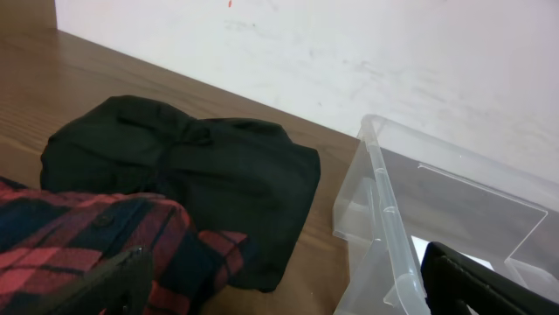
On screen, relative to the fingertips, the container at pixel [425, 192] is higher.
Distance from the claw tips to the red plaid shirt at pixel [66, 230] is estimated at 5.9 inches.
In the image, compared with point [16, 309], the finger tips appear higher.
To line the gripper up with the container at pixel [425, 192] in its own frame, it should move 8.1 inches right and 5.8 inches down.
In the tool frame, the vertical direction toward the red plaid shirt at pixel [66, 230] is down.
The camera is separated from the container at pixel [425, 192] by 15.7 inches.
